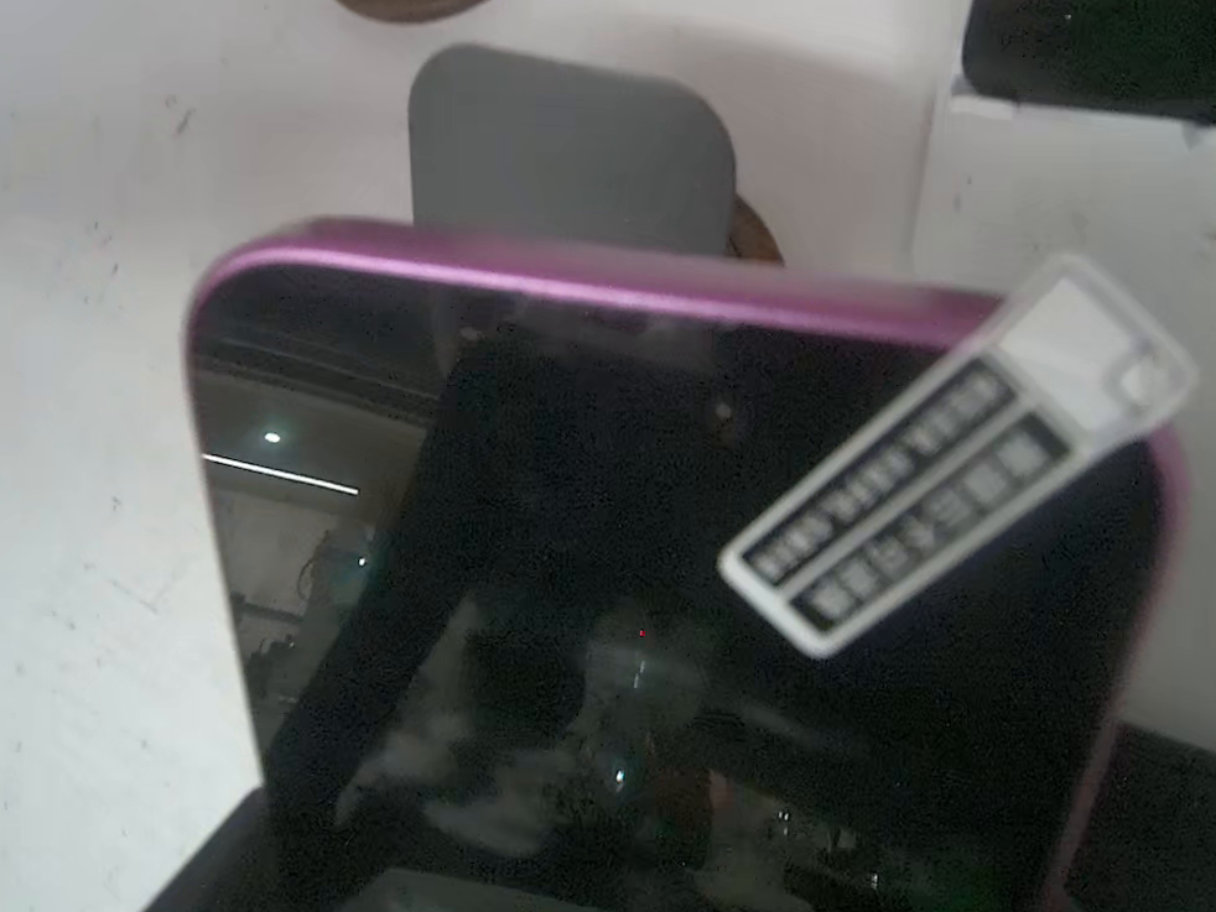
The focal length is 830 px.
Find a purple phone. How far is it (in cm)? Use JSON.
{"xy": [660, 859], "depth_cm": 7.3}
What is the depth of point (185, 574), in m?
0.243
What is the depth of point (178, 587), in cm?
24.3
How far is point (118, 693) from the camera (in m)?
0.237
